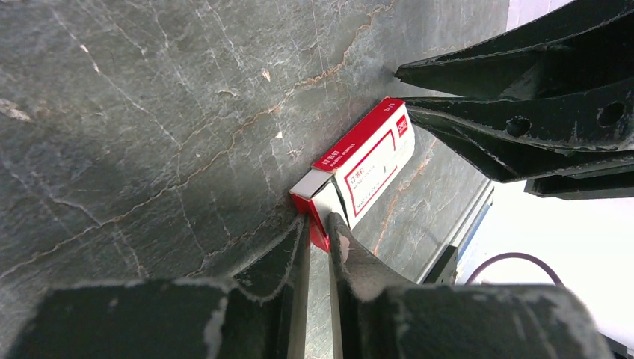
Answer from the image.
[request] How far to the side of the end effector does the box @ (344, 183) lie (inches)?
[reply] right 0.5 in
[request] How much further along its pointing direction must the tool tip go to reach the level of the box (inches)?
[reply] 0.5 in
